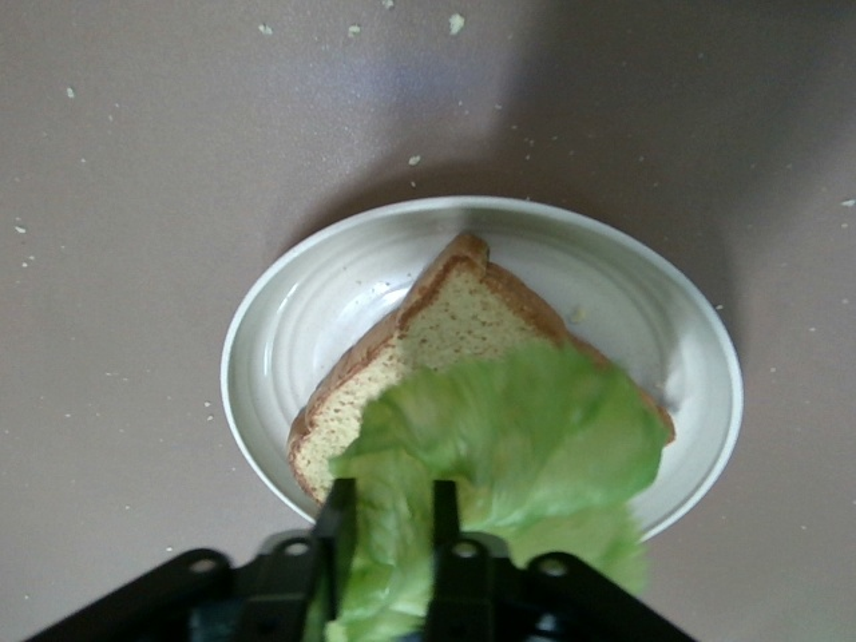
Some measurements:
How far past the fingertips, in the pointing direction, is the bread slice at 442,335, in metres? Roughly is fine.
0.03 m
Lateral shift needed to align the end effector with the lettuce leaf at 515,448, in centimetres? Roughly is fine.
right by 4 cm
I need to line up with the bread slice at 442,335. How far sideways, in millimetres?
right by 15 mm
